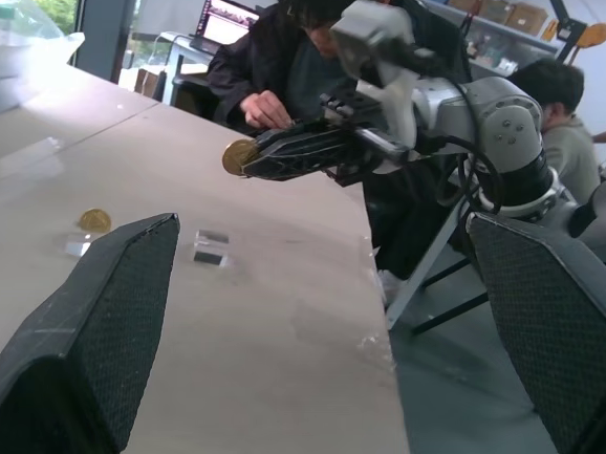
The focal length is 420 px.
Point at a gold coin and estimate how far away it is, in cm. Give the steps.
Position in the image: (93, 220)
Opposite edges: (80, 219), (110, 222)
Apparent size = sqrt((110 - 80)^2 + (222 - 219)^2) = 30 px
Actual size ≈ 2.3 cm
Distance = focal length * actual size / apparent size = 420 * 2.3 / 30 = 32.2 cm
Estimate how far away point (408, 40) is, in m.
0.27
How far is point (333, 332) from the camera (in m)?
0.33
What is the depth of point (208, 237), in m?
0.37
